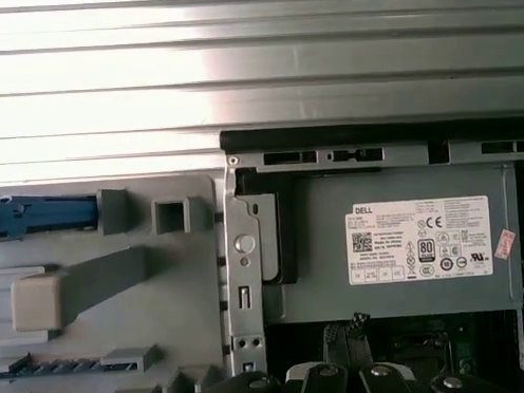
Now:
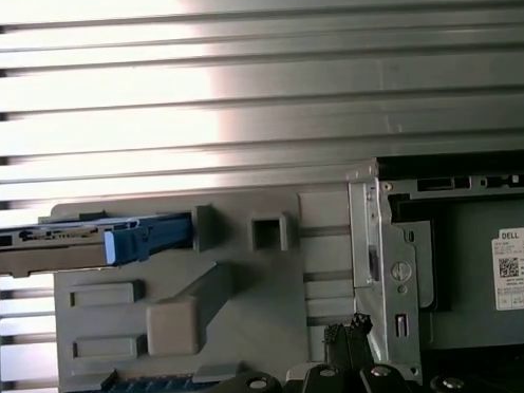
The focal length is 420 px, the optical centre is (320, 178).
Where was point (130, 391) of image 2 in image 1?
[38, 373]
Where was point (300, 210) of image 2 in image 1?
[214, 195]
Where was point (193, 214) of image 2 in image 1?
[98, 197]
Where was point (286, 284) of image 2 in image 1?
[199, 268]
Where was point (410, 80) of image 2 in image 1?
[325, 66]
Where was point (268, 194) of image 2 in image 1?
[182, 179]
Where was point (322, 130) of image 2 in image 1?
[237, 116]
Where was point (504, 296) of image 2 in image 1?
[357, 270]
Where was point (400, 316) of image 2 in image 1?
[244, 288]
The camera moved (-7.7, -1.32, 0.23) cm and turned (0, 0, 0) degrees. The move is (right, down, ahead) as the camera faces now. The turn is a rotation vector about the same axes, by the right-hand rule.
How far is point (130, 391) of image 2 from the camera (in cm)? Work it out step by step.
In image 1: (38, 373)
Lens distortion: small
With the camera's turn undone = (38, 373) rotated by (0, 0, 0) degrees = (38, 373)
Shift in x = 38 - 130 = -92 px
Pixels from centre = 38 - 320 = -282 px
Depth = (focal length * move right - pixels from centre * move ahead) / shift = (420 * (-7.7) - (-282) * 0.23) / (-92) = (-3234 - (-64.86)) / (-92) = -3169.14 / (-92) = 34.4 cm
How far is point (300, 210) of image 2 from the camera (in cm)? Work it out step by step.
In image 1: (214, 195)
Lens distortion: small
With the camera's turn undone = (214, 195) rotated by (0, 0, 0) degrees = (214, 195)
Shift in x = 214 - 300 = -86 px
Pixels from centre = 214 - 320 = -106 px
Depth = (focal length * move right - pixels from centre * move ahead) / shift = (420 * (-7.7) - (-106) * 0.23) / (-86) = (-3234 - (-24.38)) / (-86) = -3209.62 / (-86) = 37.3 cm
